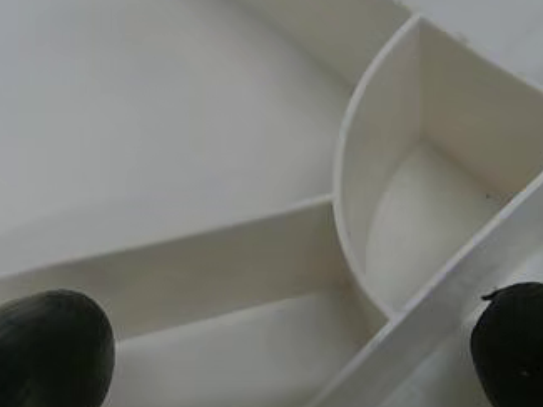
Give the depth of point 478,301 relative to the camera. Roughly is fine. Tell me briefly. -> Point 478,301 sits about 11 centimetres away.
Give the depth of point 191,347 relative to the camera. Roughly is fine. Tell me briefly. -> Point 191,347 sits about 12 centimetres away.
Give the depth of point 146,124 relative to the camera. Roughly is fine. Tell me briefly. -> Point 146,124 sits about 15 centimetres away.
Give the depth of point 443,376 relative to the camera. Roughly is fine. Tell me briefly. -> Point 443,376 sits about 11 centimetres away.
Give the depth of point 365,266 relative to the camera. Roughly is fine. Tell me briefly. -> Point 365,266 sits about 12 centimetres away.
